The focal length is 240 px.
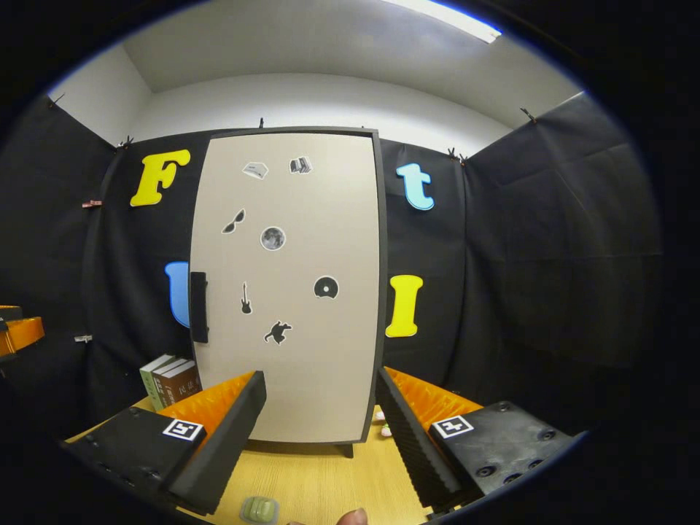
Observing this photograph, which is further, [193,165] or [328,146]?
[193,165]

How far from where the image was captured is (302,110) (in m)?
1.14

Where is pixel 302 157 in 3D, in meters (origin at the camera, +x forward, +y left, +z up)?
(0.422, 0.087, 0.240)

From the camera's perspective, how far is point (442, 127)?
51.11 inches

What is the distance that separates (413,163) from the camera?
1.06 m

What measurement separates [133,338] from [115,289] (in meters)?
0.26

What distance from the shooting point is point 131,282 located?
0.67 meters

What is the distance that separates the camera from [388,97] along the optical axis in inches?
48.94

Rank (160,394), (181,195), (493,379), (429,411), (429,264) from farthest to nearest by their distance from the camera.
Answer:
(429,264)
(181,195)
(493,379)
(160,394)
(429,411)

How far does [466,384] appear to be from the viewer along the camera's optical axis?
753 mm

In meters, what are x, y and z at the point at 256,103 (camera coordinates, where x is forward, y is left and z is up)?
(1.012, 0.508, 1.096)

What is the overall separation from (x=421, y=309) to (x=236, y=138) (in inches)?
41.91

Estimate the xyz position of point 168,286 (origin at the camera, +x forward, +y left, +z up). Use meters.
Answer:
(0.746, 0.735, -0.111)

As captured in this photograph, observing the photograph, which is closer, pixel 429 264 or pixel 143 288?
pixel 143 288

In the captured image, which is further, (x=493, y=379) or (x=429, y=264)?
(x=429, y=264)

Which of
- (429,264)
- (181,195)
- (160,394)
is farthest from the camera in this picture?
(429,264)

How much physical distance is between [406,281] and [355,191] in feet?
2.48

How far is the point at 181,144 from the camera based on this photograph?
2.599 feet

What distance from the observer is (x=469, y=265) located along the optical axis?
902mm

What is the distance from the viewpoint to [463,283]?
38.09 inches

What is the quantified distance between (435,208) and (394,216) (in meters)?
0.22

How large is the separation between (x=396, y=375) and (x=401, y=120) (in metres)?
1.65

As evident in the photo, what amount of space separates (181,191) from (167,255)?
0.33 meters
